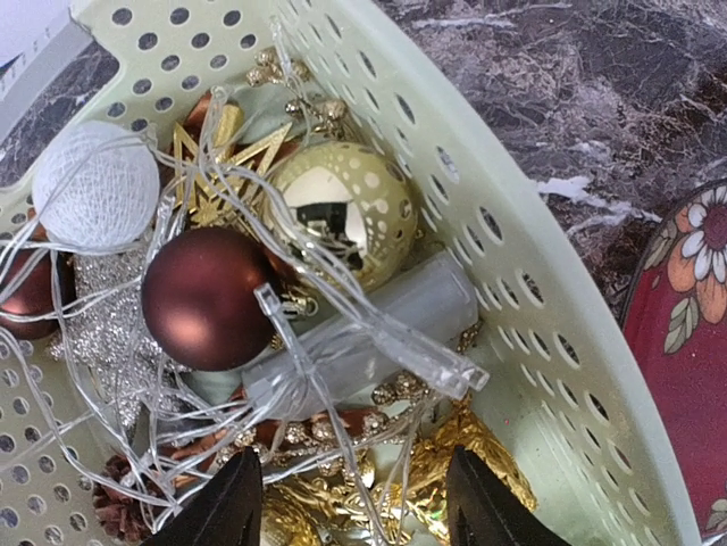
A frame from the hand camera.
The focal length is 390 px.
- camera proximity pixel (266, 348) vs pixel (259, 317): Pixel (259, 317)
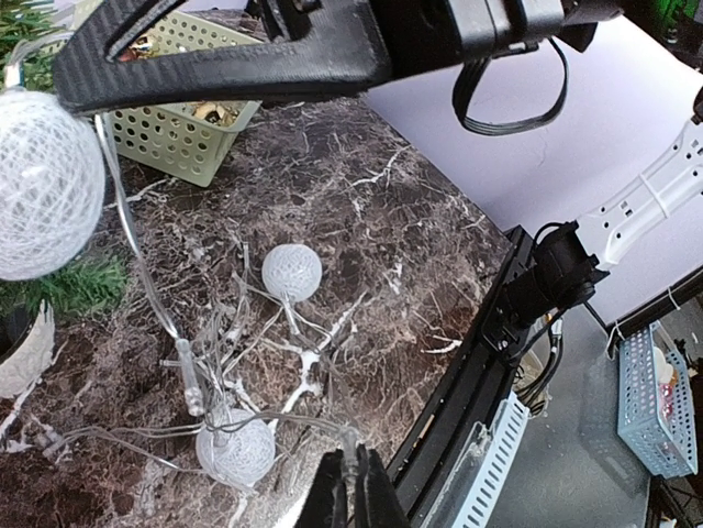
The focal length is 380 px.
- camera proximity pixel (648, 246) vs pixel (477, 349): Pixel (477, 349)
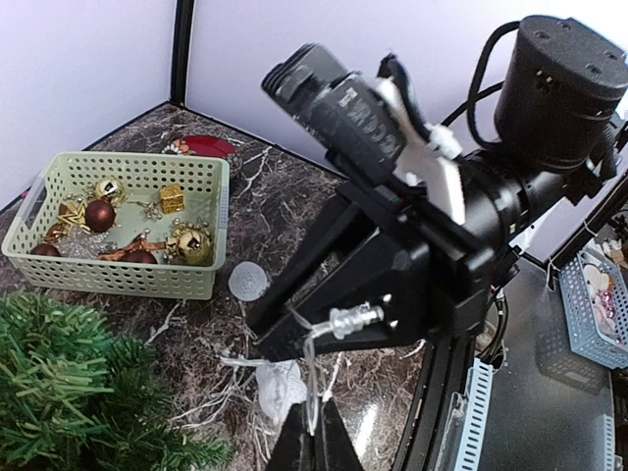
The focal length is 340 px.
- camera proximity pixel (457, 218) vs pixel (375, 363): Pixel (457, 218)
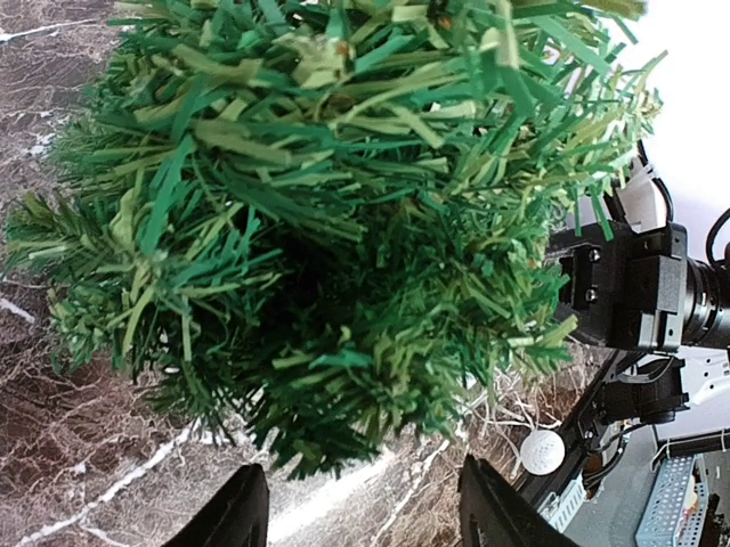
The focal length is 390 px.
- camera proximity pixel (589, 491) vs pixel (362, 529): Pixel (362, 529)
